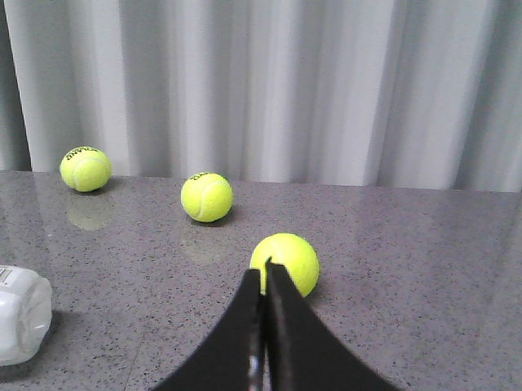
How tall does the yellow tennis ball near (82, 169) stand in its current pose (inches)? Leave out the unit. 2.5
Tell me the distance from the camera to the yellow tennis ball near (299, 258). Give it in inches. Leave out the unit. 14.8
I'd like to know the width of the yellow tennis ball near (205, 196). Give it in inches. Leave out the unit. 2.6
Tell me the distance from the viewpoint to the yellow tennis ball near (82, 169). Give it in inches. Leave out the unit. 22.5
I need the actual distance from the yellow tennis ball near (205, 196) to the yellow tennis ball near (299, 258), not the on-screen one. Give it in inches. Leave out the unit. 7.0
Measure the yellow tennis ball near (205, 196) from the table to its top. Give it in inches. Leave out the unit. 2.5
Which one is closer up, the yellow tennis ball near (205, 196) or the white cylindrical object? white cylindrical object
